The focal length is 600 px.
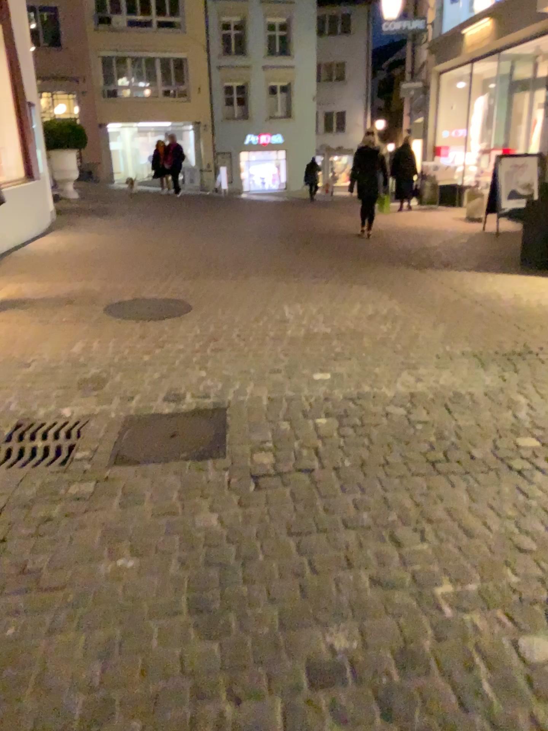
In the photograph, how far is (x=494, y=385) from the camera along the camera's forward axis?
11.2 ft

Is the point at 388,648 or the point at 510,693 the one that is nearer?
the point at 510,693

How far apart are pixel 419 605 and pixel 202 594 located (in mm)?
636

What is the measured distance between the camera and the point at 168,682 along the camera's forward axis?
152cm

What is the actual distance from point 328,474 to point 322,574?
2.04 feet

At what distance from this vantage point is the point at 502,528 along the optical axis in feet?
6.69

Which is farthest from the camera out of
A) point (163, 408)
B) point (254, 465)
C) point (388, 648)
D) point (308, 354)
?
point (308, 354)

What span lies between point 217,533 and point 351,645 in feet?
2.12

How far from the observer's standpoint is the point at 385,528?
2.05 metres

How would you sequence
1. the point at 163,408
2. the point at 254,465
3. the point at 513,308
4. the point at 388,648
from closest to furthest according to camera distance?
the point at 388,648, the point at 254,465, the point at 163,408, the point at 513,308

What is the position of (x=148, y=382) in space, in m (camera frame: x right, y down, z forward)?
(-0.73, 0.15, 3.51)

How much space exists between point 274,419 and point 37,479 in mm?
1102

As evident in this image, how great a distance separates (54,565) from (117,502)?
1.26 ft

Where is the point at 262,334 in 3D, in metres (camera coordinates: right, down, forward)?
(-0.07, -0.17, 4.40)

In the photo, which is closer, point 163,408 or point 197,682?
point 197,682

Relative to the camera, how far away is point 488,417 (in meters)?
3.00

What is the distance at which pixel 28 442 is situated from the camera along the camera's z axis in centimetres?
282

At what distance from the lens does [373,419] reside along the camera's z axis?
116 inches

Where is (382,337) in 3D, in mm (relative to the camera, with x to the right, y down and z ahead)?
(782, -146, 4289)

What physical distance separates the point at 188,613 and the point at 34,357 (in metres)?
2.72

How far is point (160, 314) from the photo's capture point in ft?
16.0

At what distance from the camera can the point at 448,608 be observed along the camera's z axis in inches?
66.7
